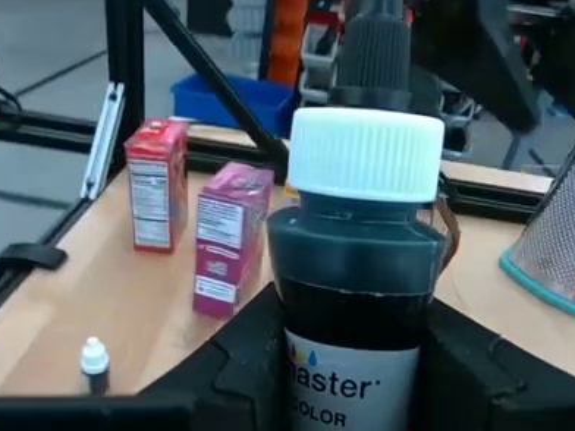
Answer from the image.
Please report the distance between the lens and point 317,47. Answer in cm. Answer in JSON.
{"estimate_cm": 224.0}

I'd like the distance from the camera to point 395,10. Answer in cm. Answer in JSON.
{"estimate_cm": 8.4}

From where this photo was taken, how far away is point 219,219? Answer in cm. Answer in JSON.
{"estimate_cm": 37.6}

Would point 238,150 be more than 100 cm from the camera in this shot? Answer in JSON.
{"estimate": false}

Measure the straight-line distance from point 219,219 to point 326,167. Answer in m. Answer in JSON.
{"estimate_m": 0.306}

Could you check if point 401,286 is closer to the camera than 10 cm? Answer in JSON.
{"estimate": true}

